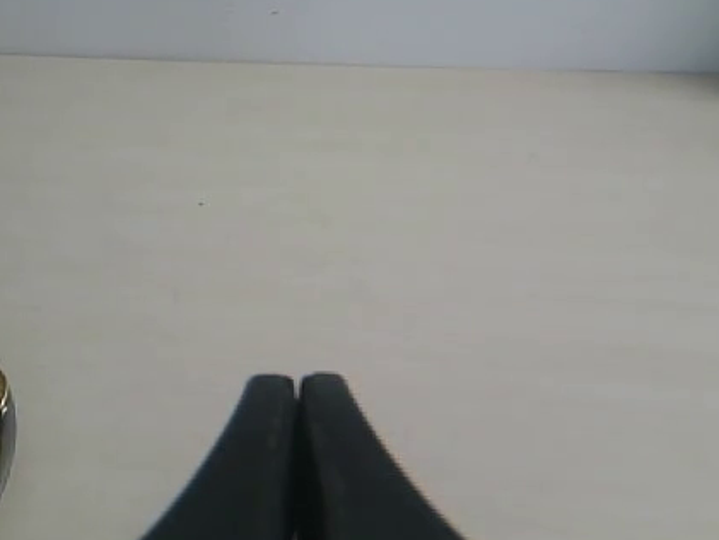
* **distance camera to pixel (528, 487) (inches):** 13.5
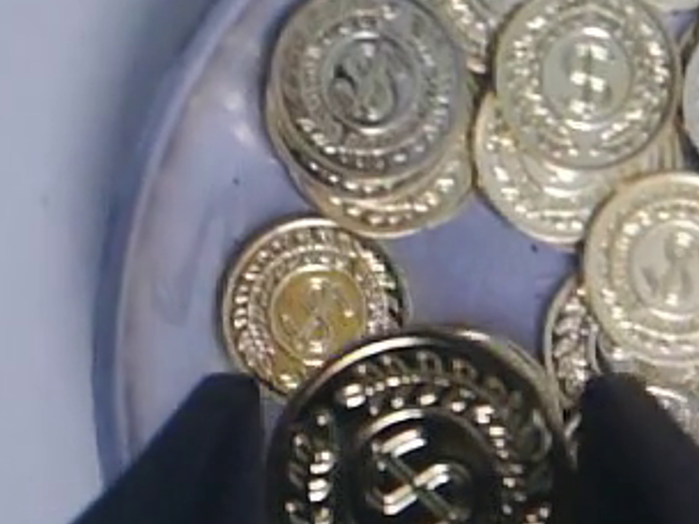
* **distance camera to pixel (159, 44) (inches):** 8.0
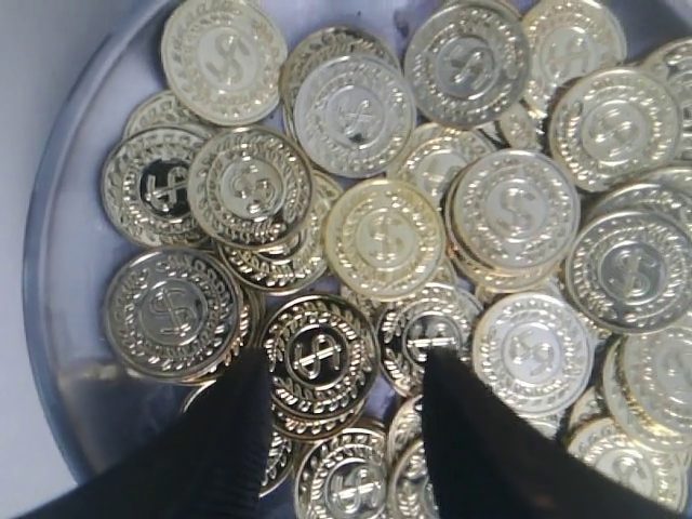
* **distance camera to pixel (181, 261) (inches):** 5.5
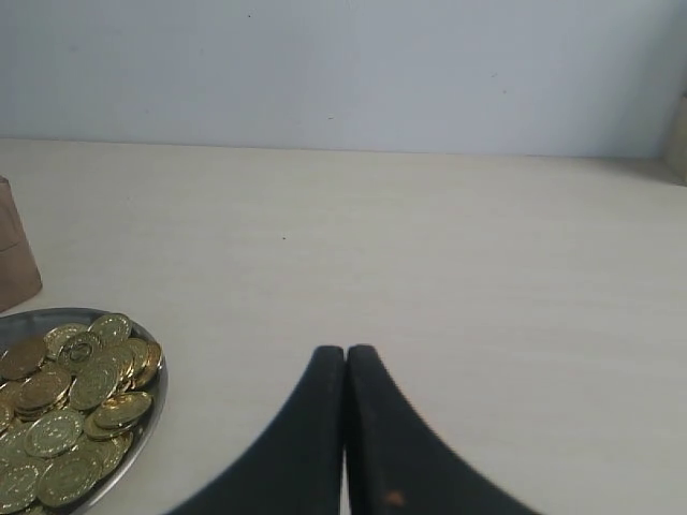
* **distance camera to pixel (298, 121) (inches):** 26.2
